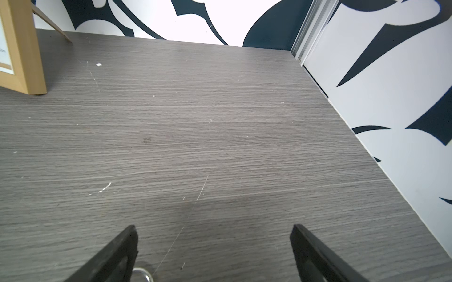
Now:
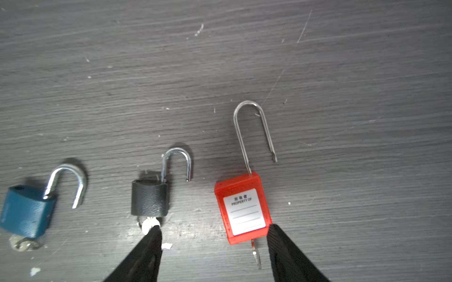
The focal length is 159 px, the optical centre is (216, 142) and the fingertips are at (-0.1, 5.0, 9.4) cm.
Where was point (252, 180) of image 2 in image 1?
out of view
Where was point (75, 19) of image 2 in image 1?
out of view
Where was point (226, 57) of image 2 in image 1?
[125, 214]
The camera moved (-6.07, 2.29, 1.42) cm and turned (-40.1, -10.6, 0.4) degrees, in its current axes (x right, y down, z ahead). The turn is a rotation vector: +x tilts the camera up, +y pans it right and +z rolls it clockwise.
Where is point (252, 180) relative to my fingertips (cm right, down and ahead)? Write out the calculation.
Match in image 1: out of view, so can't triangulate
Estimated depth ≈ 12.7 cm
Right of the camera ≈ 3.0 cm
Down from the camera ≈ 2.9 cm
Offset = (right, down, depth) - fingertips = (3.0, 2.9, 12.7) - (-0.1, 5.0, 9.4) = (3.1, -2.1, 3.3) cm
Between the fingers? no
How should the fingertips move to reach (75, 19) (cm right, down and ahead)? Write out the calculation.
Match in image 1: out of view, so can't triangulate
Estimated depth ≈ 14.6 cm
Right of the camera ≈ -12.9 cm
Down from the camera ≈ -10.8 cm
Offset = (right, down, depth) - fingertips = (-12.9, -10.8, 14.6) - (-0.1, 5.0, 9.4) = (-12.8, -15.8, 5.2) cm
Between the fingers? no
